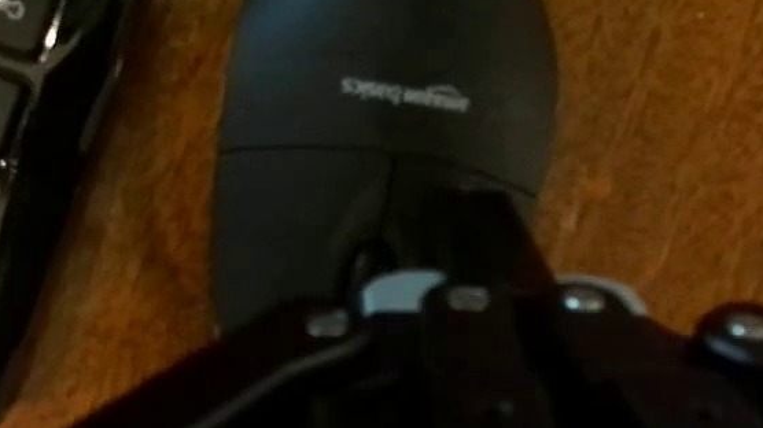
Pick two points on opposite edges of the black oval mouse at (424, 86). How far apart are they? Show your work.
Actual span ≈ 5.9 cm
Edge pixels: (228, 71), (555, 96)
Span in pixels = √((555 − 228)² + (96 − 71)²) = 328 px
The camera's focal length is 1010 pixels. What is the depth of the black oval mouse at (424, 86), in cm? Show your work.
Depth = focal length × actual span / span in pixels = 1010 × 5.9 / 328 = 18.2 cm
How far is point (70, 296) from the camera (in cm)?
20.1
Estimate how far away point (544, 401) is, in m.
0.099
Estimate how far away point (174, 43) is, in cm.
19.8
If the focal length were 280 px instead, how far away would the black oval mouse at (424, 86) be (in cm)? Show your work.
Depth = focal length × actual span / span in pixels = 280 × 5.9 / 328 = 5.0 cm
